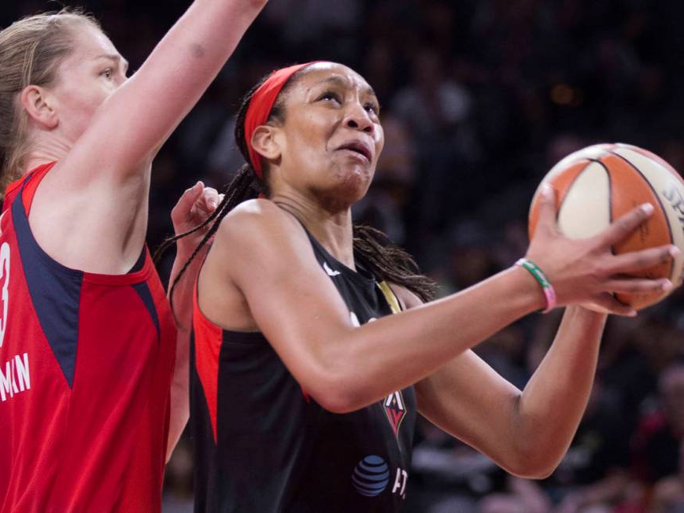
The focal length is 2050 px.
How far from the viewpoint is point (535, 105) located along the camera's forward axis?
65.0 feet

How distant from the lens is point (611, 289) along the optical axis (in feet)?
13.9

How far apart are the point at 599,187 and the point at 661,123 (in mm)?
15328

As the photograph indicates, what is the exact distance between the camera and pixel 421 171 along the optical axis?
18.9m

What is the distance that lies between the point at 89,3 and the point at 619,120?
582 cm

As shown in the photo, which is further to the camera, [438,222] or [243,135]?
[438,222]

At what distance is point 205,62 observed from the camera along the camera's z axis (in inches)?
198

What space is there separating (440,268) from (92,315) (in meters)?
12.2

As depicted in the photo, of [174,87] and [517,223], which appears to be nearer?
[174,87]

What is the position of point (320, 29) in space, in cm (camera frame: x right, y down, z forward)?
(-22, -235, 2117)

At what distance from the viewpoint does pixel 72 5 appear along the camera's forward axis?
19.5m

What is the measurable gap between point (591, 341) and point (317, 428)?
85cm

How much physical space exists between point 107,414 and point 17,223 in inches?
23.5

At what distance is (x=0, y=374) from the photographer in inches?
218

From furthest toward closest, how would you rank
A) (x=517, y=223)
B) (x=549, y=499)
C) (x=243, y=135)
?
1. (x=517, y=223)
2. (x=549, y=499)
3. (x=243, y=135)

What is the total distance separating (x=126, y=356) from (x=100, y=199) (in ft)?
1.39

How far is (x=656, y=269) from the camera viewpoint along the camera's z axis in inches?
171

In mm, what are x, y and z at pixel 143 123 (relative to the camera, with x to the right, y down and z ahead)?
(-494, -332, 5093)

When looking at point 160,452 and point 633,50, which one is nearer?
point 160,452

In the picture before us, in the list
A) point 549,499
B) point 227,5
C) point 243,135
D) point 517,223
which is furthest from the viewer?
point 517,223

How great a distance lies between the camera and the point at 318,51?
67.7 ft

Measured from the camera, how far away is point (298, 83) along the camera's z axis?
18.2 ft

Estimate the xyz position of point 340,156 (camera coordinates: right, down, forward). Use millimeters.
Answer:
(-4, -261, 5355)
